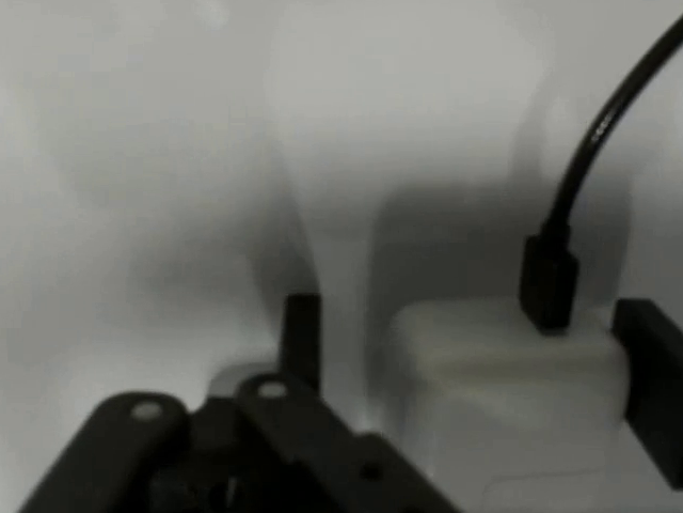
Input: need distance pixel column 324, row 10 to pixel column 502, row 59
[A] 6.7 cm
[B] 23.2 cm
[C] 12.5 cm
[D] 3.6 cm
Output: D
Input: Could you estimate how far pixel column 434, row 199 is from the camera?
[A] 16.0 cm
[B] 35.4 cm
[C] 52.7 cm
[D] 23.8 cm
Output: A
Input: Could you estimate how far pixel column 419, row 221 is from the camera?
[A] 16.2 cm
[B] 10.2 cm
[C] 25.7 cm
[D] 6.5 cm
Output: A
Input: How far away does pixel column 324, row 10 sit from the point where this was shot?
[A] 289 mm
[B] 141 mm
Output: B
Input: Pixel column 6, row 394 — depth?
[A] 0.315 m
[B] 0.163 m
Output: B
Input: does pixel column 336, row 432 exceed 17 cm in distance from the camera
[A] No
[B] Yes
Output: A
